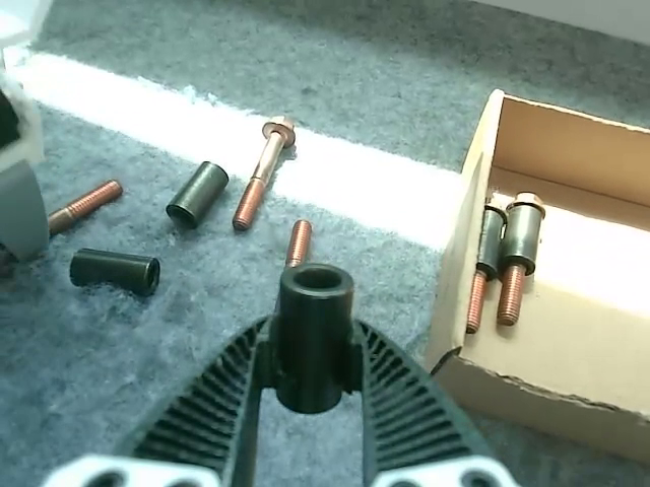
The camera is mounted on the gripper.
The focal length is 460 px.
| farther item, the surface at (236, 89) vs the box wall at pixel (547, 391) | The surface at (236, 89). |
| the surface at (583, 171) z distance from camera | 26.0 centimetres. |
| deeper object, the surface at (88, 90) vs the surface at (152, 269) | The surface at (88, 90). |
| lens-to-surface at (8, 330) distance | 19.6 centimetres. |
| viewer distance to the surface at (421, 227) | 24.6 centimetres. |
| the surface at (146, 115) depth estimate | 27.7 centimetres. |
